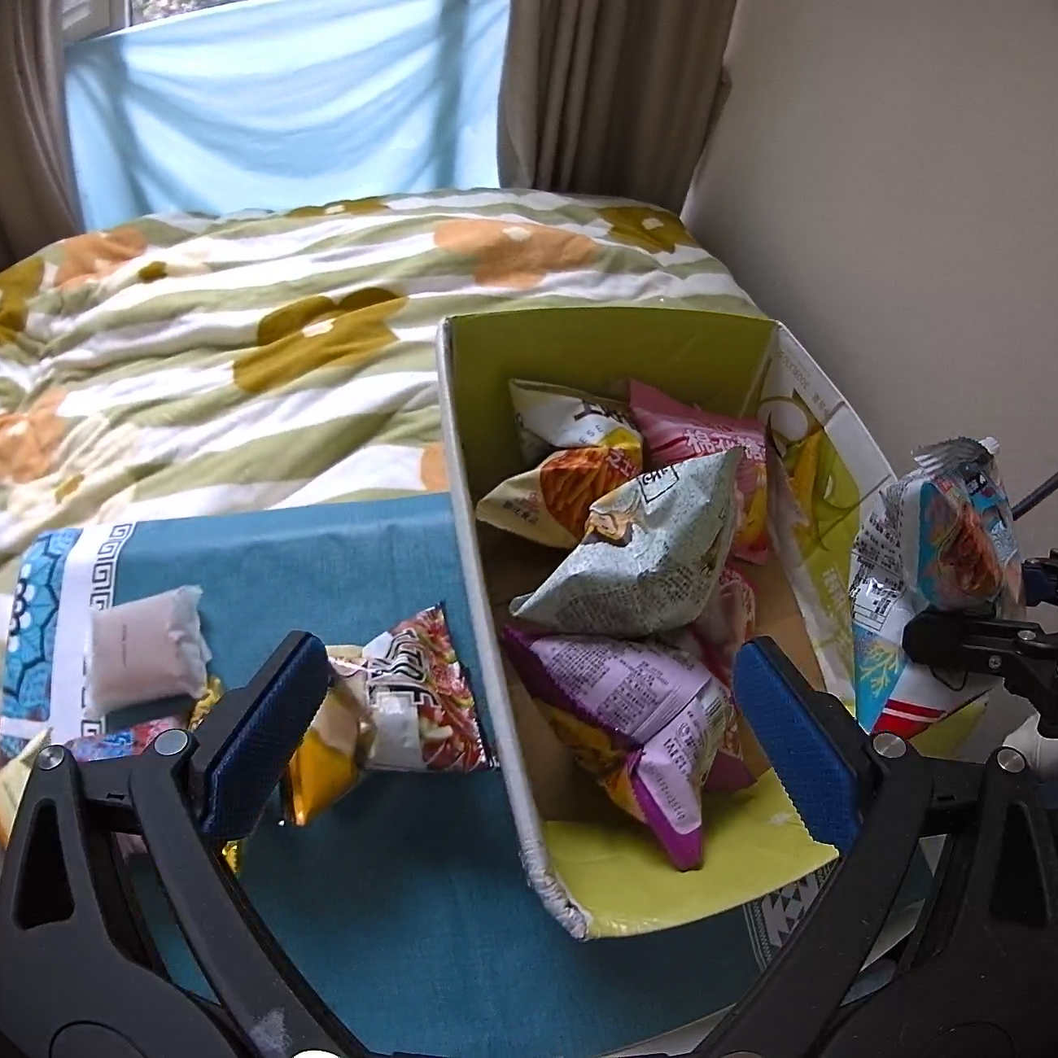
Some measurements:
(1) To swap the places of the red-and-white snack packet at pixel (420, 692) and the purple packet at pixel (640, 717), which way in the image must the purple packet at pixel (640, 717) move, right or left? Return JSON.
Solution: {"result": "left"}
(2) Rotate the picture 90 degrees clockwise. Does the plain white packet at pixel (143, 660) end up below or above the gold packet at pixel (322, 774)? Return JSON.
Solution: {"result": "above"}
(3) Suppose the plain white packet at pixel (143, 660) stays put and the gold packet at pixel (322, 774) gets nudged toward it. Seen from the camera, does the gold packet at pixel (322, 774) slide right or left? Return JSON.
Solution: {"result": "left"}
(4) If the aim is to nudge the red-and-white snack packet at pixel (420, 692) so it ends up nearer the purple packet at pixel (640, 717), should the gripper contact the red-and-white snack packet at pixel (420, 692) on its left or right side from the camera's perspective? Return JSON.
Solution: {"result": "left"}
